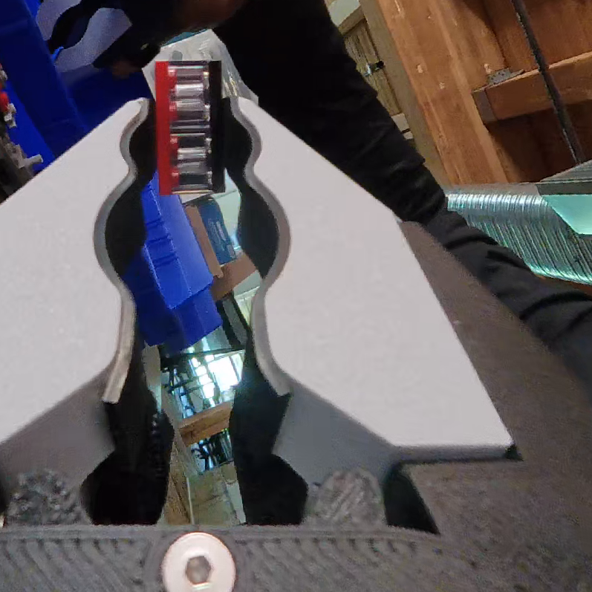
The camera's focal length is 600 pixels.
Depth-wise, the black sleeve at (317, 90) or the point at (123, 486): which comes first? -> the point at (123, 486)
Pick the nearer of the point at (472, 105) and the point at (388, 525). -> the point at (388, 525)
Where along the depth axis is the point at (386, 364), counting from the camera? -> around 7.9 cm
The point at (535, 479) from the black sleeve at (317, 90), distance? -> around 40.0 cm
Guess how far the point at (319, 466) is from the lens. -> around 7.7 cm
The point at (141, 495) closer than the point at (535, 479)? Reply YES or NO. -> NO
